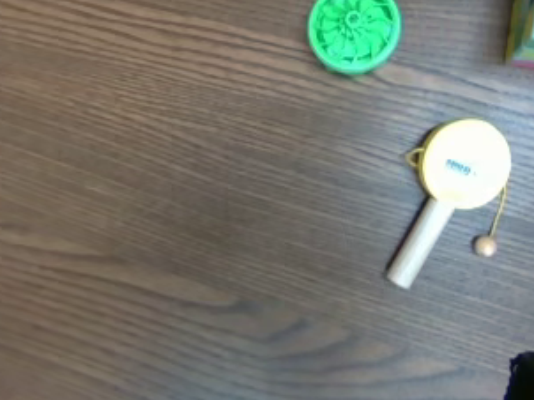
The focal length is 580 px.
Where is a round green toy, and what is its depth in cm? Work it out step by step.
Position in the image: (356, 15)
Endpoints: (308, 27), (400, 27)
Size in the image = 400 - 308 = 92 px
Actual size ≈ 5.1 cm
Distance from the camera = focal length * actual size / size in the image = 580 * 5.1 / 92 = 32.2 cm
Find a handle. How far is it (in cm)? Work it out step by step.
Position in the image: (434, 216)
Endpoints: (395, 284), (442, 203)
Size in the image = sqrt((442 - 395)^2 + (284 - 203)^2) = 94 px
Actual size ≈ 5.2 cm
Distance from the camera = focal length * actual size / size in the image = 580 * 5.2 / 94 = 32.1 cm
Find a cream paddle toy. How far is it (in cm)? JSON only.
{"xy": [462, 160], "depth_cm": 31.6}
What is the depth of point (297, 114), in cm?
35.1
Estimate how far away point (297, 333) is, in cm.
34.8
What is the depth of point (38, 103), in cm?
38.7
